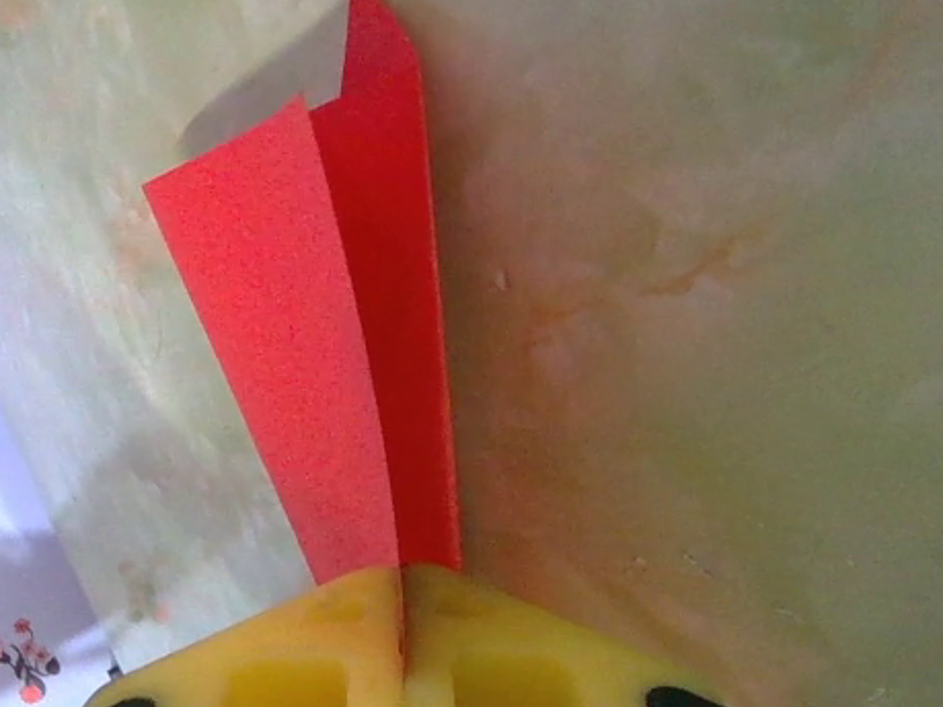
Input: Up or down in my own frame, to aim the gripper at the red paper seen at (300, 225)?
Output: Up.
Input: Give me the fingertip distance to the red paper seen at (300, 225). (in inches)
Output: 2.0 inches.
